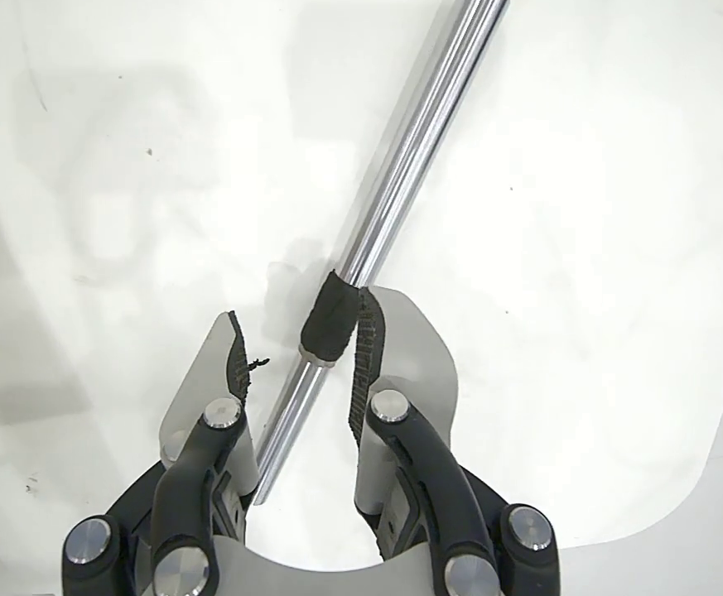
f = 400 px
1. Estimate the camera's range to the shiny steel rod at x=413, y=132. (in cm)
13.8 cm.
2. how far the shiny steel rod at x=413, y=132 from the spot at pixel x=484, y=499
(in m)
0.114 m.
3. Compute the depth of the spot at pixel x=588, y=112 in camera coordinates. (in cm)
14.8 cm.
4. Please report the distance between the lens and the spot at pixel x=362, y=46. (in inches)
5.3 in.
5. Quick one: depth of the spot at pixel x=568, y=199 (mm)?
159 mm.
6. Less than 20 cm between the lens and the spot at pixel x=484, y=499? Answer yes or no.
Yes.
